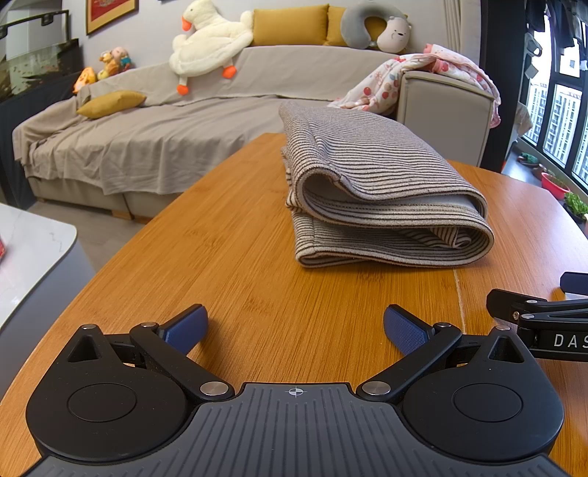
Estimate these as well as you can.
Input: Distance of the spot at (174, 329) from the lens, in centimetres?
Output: The camera is 10.4 cm from the spot at (174, 329).
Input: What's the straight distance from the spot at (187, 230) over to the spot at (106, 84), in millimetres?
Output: I get 2061 mm.
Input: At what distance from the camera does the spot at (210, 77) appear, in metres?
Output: The depth is 1.222 m.
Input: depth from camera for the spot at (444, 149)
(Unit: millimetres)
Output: The spot at (444, 149) sits about 612 mm away.
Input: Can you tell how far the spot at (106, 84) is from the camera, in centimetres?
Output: The depth is 139.1 cm.
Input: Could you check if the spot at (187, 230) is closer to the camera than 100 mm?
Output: no
